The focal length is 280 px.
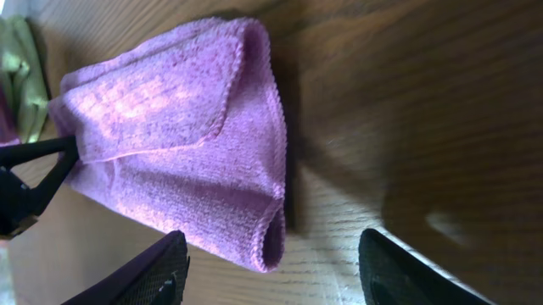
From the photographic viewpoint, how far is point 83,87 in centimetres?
22.1

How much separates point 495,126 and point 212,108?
0.110m

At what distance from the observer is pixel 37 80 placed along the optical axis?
348mm

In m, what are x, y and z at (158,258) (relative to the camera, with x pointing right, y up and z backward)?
(-0.031, -0.030, -0.076)

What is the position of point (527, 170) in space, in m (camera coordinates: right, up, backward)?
(0.074, -0.006, -0.078)

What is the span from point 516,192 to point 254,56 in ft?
0.337

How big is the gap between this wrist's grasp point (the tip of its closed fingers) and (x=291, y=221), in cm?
3.8

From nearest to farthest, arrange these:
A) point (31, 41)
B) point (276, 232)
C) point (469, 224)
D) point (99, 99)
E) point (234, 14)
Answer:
1. point (469, 224)
2. point (276, 232)
3. point (234, 14)
4. point (99, 99)
5. point (31, 41)

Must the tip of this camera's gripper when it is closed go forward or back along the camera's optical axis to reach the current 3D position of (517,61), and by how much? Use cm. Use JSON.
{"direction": "back", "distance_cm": 1.8}

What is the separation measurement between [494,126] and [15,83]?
18.40 inches

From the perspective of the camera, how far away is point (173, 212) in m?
0.155

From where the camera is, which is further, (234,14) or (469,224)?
(234,14)

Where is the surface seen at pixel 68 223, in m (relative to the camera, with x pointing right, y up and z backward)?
(-0.257, -0.092, -0.349)

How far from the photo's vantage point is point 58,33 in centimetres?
31.1

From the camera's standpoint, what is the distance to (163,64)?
150mm

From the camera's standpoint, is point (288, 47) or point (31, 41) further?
point (31, 41)

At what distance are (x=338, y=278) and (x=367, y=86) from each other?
81 millimetres

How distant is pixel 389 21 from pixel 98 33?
25.3 centimetres

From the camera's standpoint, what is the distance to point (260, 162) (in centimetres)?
12.6

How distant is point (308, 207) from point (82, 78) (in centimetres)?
24.3

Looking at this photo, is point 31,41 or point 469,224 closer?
point 469,224

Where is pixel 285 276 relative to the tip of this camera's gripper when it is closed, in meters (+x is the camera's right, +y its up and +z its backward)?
(0.008, -0.028, -0.042)

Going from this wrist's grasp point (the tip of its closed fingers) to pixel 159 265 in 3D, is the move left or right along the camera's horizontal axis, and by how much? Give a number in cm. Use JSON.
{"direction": "left", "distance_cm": 3.0}

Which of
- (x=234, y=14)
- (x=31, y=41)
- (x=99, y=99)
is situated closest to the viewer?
(x=234, y=14)

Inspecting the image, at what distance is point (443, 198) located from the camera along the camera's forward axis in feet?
0.300

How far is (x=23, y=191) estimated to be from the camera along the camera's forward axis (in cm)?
23.0

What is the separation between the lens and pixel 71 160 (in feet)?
0.860
